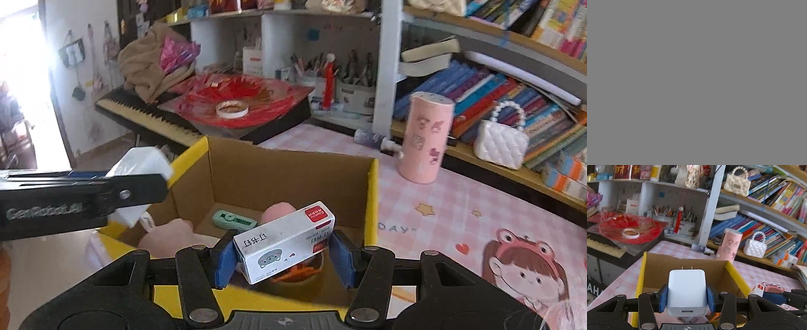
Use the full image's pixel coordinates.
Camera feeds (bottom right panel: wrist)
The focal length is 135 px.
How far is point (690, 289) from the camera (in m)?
0.134
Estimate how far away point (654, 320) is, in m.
0.065
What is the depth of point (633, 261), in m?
0.472
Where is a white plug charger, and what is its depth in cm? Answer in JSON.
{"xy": [687, 290], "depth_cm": 13.4}
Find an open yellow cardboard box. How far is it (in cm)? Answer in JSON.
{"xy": [641, 274], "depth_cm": 24.5}
